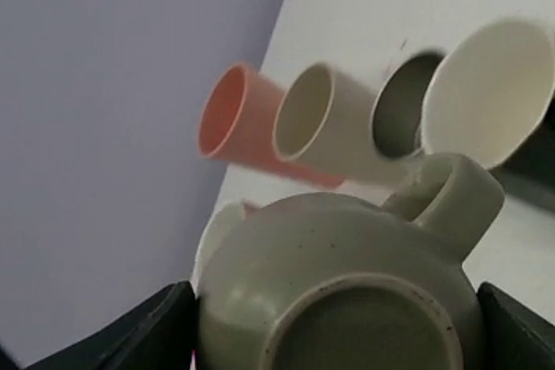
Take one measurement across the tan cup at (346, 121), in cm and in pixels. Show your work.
Real size: about 6.9 cm
Edges: (333, 173), (357, 82)
Size in pixels = sqrt((357 - 333)^2 + (173 - 82)^2) = 94 px
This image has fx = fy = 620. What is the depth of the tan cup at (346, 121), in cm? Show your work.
Depth = focal length * real size / size in pixels = 620 * 6.9 / 94 = 45.5 cm
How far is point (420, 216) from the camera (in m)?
0.131
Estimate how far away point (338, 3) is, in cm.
69.8
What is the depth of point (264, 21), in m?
0.862
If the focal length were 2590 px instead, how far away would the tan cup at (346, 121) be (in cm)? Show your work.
Depth = focal length * real size / size in pixels = 2590 * 6.9 / 94 = 190.1 cm
